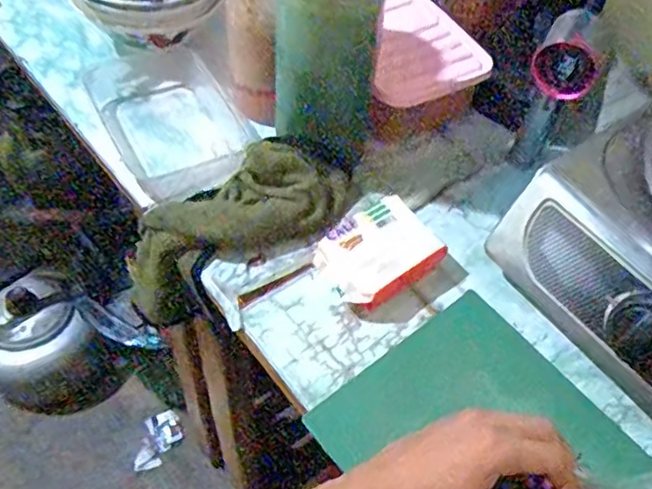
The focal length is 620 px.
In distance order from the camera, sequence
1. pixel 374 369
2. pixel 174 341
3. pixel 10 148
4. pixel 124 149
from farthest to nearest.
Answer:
pixel 124 149 → pixel 174 341 → pixel 374 369 → pixel 10 148

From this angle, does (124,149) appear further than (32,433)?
Yes

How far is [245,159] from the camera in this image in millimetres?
575

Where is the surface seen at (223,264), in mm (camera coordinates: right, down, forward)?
(-86, 17, 533)

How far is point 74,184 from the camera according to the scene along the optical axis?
493 mm

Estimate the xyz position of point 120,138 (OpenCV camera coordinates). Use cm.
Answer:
(-20.0, -10.5, 63.3)

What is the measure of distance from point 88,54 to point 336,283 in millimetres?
364

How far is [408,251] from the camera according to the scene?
20.50 inches

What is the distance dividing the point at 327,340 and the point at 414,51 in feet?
1.035

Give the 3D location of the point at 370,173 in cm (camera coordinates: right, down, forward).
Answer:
(4.3, -6.6, 58.3)

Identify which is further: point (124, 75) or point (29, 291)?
point (124, 75)

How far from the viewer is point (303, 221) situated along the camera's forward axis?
557 mm

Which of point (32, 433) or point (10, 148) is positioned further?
point (32, 433)

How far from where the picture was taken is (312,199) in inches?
22.05

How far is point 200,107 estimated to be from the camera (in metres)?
0.651

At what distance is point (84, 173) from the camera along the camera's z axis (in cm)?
49.4

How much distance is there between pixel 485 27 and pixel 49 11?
46.7cm

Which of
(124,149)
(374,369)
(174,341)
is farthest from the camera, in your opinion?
(124,149)

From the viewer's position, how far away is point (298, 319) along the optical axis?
50.9 centimetres

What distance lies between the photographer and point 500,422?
377mm

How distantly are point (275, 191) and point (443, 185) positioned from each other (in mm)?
168

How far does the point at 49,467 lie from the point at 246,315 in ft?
0.717

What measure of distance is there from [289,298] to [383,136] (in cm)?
18.6
